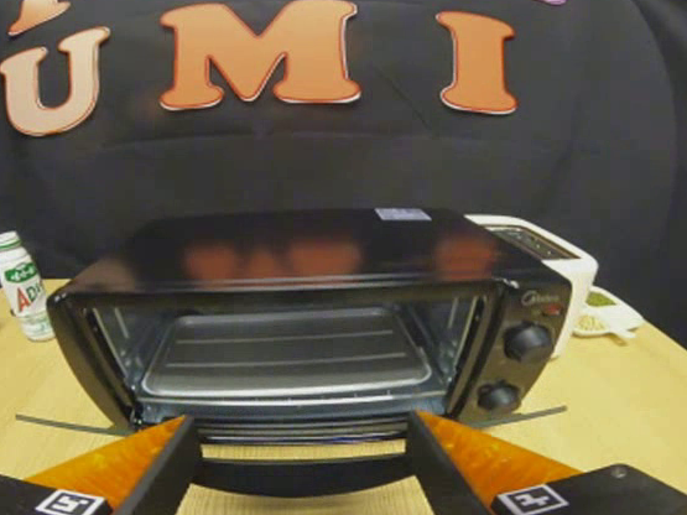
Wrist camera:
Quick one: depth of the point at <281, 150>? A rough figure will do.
~34 in
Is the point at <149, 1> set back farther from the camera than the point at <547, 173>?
no
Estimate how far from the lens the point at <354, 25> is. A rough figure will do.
~30 in
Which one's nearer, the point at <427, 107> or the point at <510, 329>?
the point at <510, 329>
